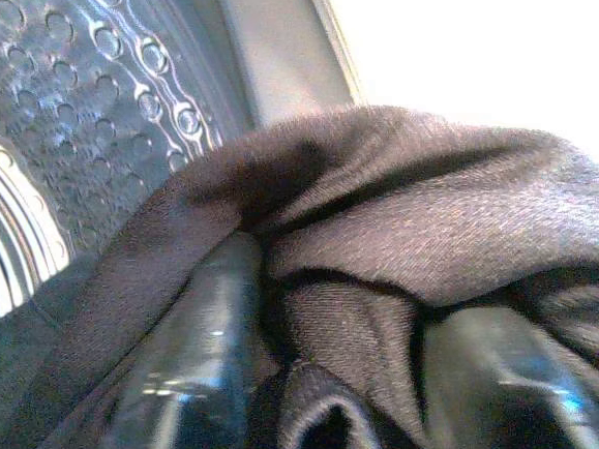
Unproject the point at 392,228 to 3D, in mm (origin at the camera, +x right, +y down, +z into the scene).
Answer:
(15, 1, 70)

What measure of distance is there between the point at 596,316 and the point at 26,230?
506 mm

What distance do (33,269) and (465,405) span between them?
0.502 m

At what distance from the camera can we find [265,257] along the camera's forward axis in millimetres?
88

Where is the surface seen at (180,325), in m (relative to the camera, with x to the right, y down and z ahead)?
(-0.018, 0.016, 0.064)

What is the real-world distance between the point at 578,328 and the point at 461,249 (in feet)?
0.075

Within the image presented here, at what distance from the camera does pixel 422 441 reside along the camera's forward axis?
0.068 metres

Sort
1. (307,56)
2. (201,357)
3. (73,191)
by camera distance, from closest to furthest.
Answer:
(201,357) → (307,56) → (73,191)

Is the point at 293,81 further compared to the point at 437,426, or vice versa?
the point at 293,81

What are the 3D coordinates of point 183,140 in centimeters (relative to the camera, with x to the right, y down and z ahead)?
(-8.6, -6.3, 31.0)

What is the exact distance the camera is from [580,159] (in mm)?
68

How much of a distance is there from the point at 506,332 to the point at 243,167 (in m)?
0.053

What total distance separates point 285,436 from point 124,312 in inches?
1.49

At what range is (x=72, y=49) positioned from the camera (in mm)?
315

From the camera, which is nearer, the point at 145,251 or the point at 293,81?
the point at 145,251

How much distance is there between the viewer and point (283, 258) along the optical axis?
0.083 m

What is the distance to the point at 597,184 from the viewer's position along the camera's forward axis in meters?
0.067

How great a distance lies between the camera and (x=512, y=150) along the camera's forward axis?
6.8 cm

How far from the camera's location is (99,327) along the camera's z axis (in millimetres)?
77

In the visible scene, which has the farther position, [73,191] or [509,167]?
[73,191]

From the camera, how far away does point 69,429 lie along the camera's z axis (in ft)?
0.248

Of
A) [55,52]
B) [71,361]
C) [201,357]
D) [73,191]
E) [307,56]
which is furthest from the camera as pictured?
[73,191]
